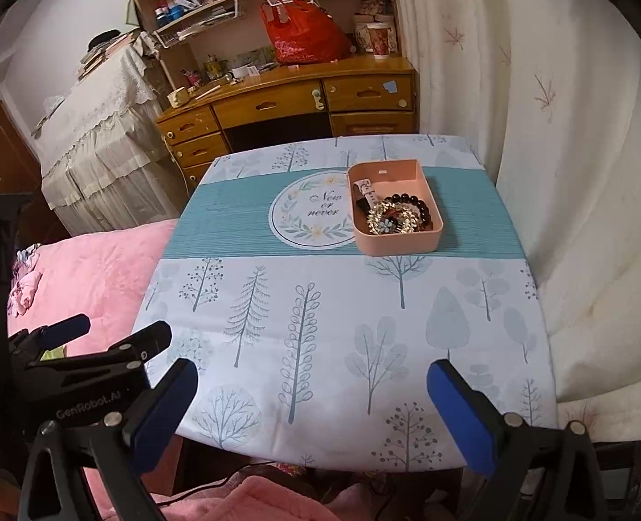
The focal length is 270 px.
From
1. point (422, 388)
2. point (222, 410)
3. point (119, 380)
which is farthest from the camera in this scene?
point (222, 410)

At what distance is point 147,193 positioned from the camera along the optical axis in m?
1.319

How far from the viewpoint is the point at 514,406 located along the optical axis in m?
0.230

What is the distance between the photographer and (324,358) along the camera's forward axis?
1.046 ft

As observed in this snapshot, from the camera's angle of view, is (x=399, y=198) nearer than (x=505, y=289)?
No

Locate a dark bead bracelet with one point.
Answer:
(418,206)

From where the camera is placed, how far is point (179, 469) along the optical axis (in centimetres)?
65.9

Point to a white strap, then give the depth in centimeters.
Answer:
(367, 192), 40.5 centimeters

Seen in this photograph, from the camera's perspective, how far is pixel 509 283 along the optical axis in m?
0.326

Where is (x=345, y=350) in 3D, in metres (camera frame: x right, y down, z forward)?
(0.032, 0.110, 0.321)

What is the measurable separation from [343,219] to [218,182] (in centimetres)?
34.5

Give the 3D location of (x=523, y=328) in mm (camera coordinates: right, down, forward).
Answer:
(273, 85, 284)

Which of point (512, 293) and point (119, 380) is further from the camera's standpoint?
point (512, 293)

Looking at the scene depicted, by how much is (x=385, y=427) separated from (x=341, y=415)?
5.3cm

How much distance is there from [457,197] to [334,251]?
251mm

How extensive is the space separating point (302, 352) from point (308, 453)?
12.8 cm

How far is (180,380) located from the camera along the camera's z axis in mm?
87

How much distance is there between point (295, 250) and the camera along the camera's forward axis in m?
0.432

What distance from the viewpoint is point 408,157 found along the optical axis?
53.3 cm

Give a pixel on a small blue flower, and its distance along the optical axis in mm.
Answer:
(389, 223), 387 mm
